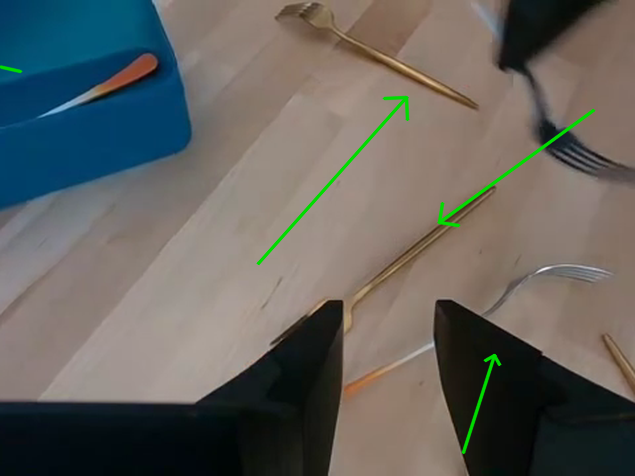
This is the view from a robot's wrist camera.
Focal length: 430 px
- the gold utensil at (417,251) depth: 272 millimetres
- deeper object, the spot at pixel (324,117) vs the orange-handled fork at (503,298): the spot at pixel (324,117)
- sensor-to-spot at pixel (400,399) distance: 236 millimetres
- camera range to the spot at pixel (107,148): 276 millimetres
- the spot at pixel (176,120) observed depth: 279 millimetres
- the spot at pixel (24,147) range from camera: 253 millimetres
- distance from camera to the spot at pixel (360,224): 281 millimetres
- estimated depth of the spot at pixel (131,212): 285 millimetres
